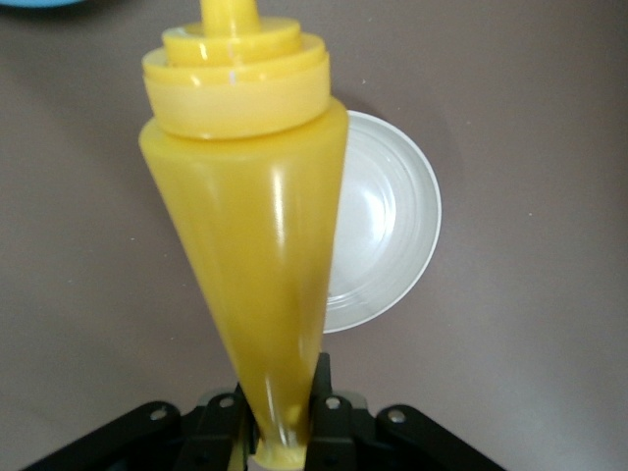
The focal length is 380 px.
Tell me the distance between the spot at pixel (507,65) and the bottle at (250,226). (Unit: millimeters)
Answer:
roughly 309 millimeters
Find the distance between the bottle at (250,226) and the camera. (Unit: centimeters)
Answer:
It's roughly 8.0 centimeters from the lens.
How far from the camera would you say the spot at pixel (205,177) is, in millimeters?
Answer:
I'd say 74 millimeters.
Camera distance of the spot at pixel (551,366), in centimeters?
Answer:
Around 48.6 centimeters.
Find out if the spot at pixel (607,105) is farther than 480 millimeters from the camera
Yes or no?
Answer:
no
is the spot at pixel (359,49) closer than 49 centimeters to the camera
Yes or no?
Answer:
yes
